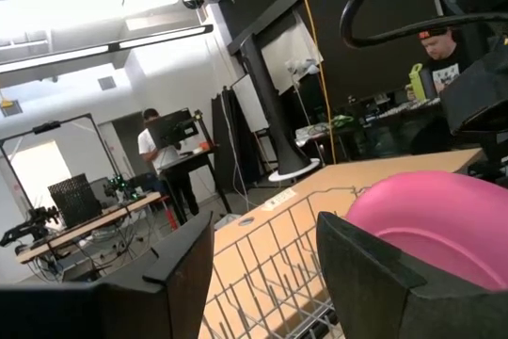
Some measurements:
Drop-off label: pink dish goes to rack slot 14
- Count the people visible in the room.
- There are two people visible.
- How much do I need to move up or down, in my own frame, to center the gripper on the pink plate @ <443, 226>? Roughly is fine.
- 46 mm down
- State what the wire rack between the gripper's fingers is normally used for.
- A wire rack like this is normally used to hold dishes, as in a dishwasher or drying rack.
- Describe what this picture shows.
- A tilted view past two dark gripper fingers shows a wire rack and a pink rounded object by a wooden table, with two people and equipment in a workshop-like room behind.
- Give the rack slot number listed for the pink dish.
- Slot 14
